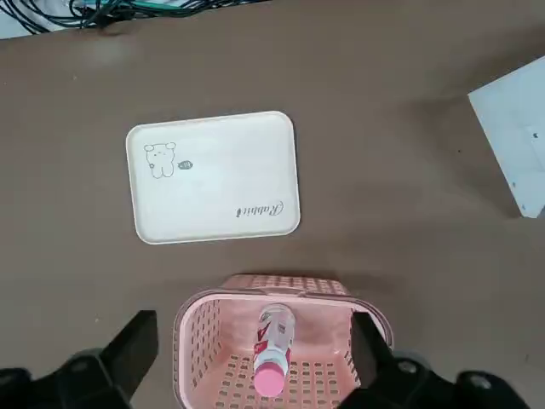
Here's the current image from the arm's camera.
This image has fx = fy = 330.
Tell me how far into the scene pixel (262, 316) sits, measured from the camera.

Somewhere near 57.9cm.

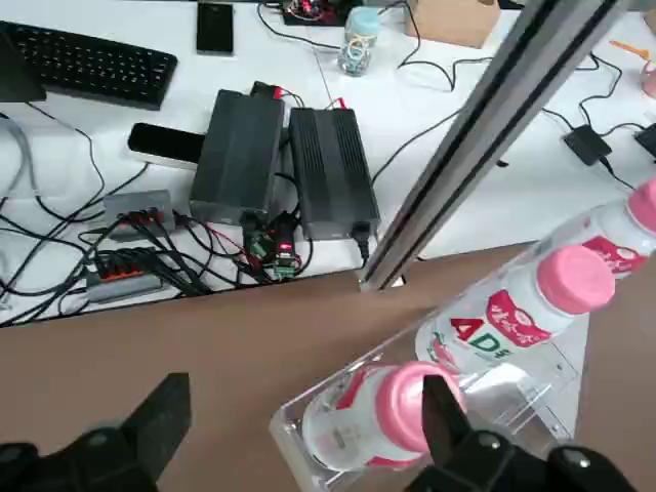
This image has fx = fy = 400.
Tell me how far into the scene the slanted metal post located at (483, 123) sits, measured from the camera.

Somewhere near 31.7cm.

